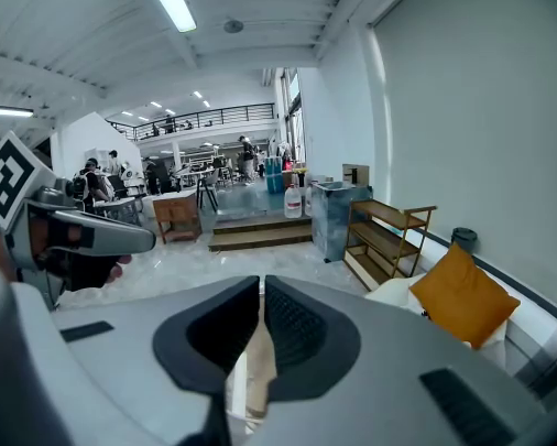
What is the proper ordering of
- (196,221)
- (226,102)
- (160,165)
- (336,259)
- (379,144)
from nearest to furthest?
(379,144), (336,259), (196,221), (160,165), (226,102)

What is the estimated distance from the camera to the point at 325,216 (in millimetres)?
1636

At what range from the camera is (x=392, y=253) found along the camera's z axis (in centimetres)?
106.7

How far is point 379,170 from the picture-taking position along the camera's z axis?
149.4cm

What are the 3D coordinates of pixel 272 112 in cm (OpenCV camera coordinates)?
(-16.5, -363.8, 477.9)

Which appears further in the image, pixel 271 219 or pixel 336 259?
pixel 271 219

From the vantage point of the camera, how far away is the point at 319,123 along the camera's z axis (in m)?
2.484

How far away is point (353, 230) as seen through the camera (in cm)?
150.7

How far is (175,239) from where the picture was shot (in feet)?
8.107

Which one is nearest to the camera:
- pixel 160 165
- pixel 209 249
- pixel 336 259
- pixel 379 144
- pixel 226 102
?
pixel 379 144

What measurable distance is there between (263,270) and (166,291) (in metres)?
1.021

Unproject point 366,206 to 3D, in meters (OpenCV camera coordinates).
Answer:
(0.773, -0.129, 1.383)

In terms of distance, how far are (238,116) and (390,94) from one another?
190.07 inches

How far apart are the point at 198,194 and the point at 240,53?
92.87 inches

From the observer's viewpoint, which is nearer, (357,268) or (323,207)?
(357,268)

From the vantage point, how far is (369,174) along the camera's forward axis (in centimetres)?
157.9

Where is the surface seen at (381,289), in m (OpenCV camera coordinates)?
(0.661, 0.441, 0.980)

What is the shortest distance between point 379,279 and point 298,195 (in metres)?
1.544

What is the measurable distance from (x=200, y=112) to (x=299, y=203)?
184.20 inches

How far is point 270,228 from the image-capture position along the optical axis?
8.015 feet

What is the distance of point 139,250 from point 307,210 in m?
2.515

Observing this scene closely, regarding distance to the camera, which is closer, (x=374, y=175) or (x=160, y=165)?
(x=374, y=175)

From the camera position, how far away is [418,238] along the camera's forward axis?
4.233 feet
